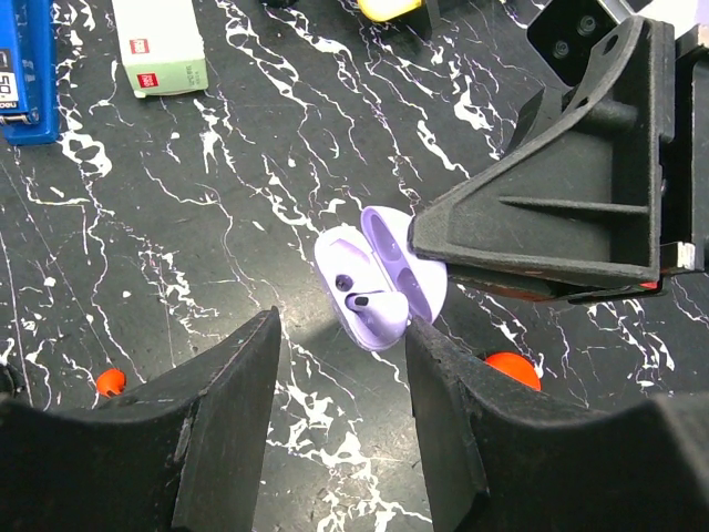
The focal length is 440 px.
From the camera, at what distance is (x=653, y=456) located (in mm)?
34

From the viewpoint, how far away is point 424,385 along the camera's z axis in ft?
0.362

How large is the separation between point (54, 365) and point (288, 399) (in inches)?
5.93

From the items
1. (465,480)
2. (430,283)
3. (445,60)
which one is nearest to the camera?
(465,480)

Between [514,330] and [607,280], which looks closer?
[607,280]

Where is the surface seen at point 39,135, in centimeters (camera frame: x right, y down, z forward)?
(-21.6, -9.3, 30.1)

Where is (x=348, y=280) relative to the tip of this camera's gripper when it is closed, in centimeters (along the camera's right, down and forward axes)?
(0.2, -1.4, 1.2)

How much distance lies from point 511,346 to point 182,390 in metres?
0.310

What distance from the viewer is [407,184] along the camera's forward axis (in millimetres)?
362

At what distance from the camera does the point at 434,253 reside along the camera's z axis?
145mm

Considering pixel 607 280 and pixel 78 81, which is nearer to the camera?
pixel 607 280

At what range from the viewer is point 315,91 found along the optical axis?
0.366 m

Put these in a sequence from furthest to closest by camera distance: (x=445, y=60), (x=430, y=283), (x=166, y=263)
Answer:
(x=445, y=60), (x=166, y=263), (x=430, y=283)

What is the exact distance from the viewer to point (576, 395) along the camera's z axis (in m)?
0.344

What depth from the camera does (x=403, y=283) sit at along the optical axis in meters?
0.156

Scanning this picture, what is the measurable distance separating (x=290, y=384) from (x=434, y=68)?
0.307m

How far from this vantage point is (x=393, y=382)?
0.316 meters

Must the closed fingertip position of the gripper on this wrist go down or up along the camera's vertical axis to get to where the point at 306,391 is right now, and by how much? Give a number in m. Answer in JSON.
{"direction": "down", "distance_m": 0.066}

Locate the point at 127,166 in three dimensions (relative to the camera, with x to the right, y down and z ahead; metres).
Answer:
(-0.160, -0.075, 0.317)

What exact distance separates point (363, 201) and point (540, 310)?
170 millimetres

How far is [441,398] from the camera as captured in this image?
91 mm

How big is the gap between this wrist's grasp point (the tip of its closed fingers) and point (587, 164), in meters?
0.108

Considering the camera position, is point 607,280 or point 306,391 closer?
point 607,280

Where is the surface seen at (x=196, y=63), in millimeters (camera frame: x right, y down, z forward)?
(-109, -149, 314)

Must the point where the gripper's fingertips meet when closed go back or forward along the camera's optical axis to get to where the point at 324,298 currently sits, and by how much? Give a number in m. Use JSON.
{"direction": "forward", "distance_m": 0.172}

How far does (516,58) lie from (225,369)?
1.470ft

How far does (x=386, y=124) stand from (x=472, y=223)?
0.249 meters
